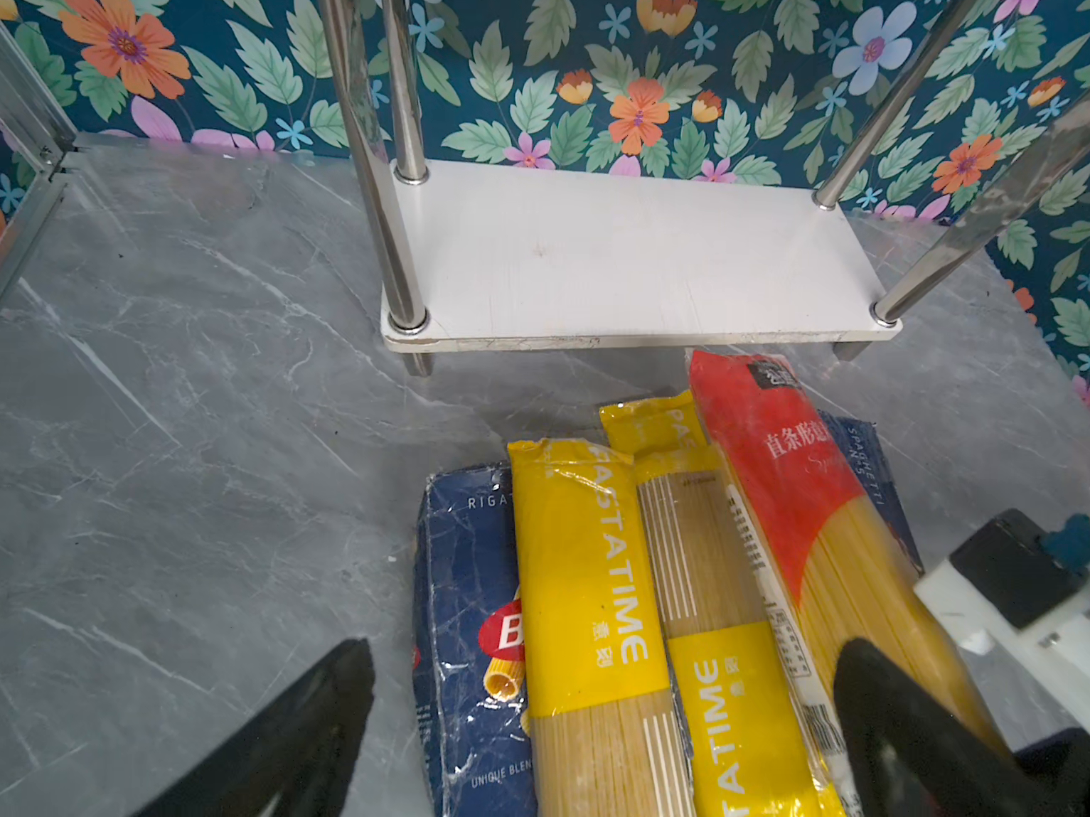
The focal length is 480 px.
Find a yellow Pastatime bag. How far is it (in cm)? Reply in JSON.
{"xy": [604, 720], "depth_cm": 25.7}
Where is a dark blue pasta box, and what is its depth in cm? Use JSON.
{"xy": [467, 673], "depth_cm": 27.5}
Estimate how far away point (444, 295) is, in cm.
39.0
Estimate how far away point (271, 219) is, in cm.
47.2
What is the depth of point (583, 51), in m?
0.50
